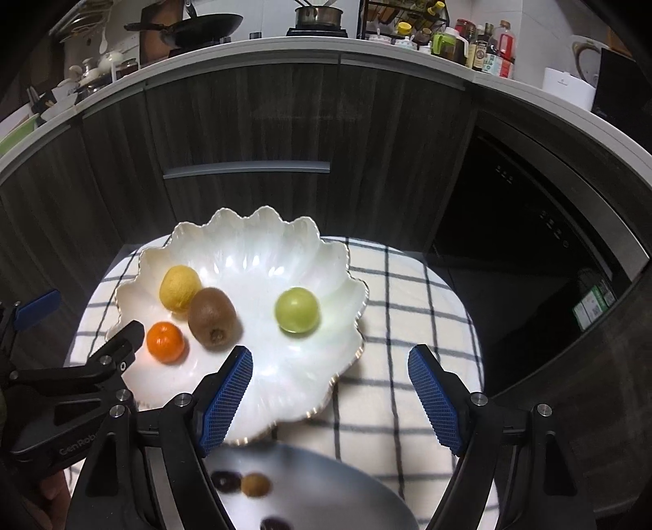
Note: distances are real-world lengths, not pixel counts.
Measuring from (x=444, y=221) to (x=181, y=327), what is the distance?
2.723 feet

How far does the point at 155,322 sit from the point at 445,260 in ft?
2.74

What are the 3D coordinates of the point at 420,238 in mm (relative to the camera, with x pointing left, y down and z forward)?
(-355, -165, 935)

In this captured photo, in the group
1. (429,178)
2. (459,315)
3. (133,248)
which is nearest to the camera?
(459,315)

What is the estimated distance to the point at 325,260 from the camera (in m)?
0.30

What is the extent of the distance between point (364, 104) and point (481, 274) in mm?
565

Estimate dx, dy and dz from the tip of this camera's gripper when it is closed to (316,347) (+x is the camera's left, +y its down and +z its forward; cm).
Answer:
(1.6, 3.5, 13.2)

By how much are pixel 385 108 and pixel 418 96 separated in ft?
0.34

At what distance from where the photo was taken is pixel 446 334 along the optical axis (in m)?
0.30

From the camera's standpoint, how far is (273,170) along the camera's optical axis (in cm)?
72.2

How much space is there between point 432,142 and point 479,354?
640 millimetres

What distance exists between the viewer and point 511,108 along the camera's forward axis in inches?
14.38

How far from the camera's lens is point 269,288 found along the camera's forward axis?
1.051 ft

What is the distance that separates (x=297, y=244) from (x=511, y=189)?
498 millimetres

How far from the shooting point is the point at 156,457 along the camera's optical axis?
158 millimetres

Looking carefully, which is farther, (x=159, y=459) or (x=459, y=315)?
(x=459, y=315)

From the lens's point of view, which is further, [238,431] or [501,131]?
[501,131]

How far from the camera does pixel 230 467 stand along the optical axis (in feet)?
0.58

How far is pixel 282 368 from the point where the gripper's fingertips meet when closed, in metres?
0.14

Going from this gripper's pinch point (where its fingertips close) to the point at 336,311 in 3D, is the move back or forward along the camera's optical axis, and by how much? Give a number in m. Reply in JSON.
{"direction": "forward", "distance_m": 0.140}

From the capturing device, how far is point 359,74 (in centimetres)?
49.5

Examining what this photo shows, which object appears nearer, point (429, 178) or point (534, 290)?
point (534, 290)

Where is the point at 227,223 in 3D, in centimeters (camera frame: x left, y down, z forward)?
(14.3, -8.0, 32.4)

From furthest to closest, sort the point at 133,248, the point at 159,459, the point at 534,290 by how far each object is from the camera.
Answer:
1. the point at 133,248
2. the point at 534,290
3. the point at 159,459

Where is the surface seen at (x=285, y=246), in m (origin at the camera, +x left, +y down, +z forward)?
(0.059, -0.046, 0.329)

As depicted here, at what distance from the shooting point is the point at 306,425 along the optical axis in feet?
0.73

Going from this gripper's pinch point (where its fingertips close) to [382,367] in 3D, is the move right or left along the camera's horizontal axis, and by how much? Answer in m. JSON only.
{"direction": "right", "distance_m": 0.057}
